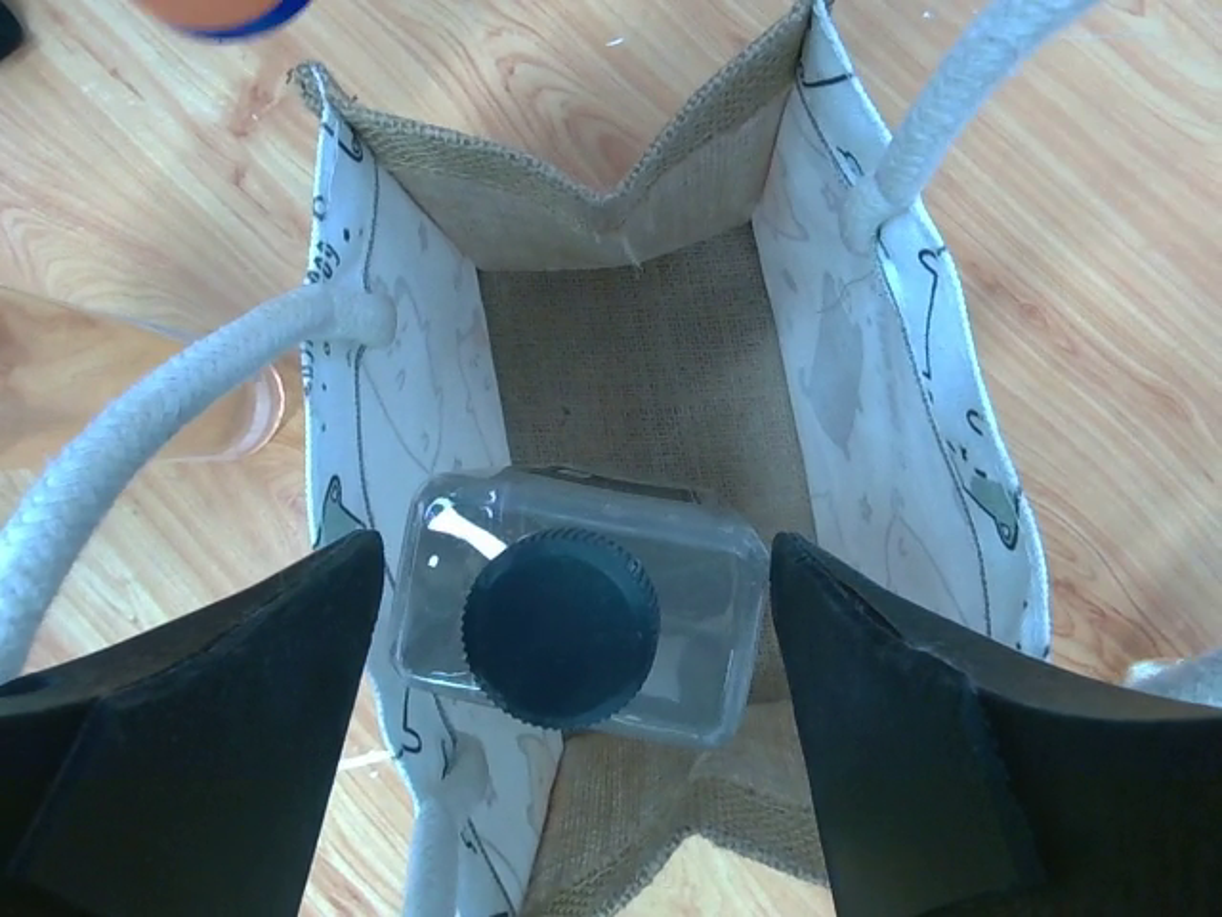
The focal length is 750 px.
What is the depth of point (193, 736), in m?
0.082
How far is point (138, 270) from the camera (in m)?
0.329
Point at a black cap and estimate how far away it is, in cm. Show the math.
Pixel: (562, 619)
Edge pixels: (516, 718), (606, 538)
Apparent span = sqrt((606 - 516)**2 + (718 - 538)**2) = 201 px
True span ~ 3.5 cm
Depth = focal length * true span / apparent span = 750 * 3.5 / 201 = 13.1 cm
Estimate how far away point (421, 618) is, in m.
0.148
